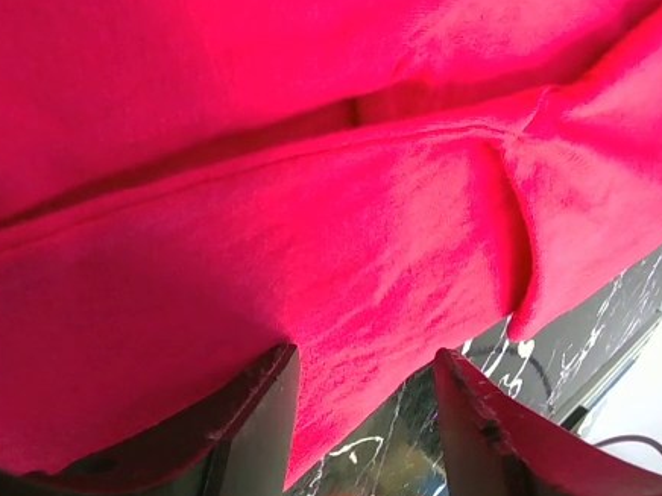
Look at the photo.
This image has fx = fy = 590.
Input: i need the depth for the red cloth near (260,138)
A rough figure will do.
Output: 10 centimeters.
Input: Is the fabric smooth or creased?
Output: Creased, with folds
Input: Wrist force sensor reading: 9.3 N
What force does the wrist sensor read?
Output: 9.3 N
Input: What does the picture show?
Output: A bright pinkish-red piece of fabric lies on a dark, white-veined marbled surface, with two dark gripper fingers at the bottom edge.
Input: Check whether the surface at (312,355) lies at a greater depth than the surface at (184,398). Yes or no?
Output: Yes.
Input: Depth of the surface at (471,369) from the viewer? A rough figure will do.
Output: 12 centimeters.
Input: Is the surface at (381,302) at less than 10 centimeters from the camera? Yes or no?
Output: No.
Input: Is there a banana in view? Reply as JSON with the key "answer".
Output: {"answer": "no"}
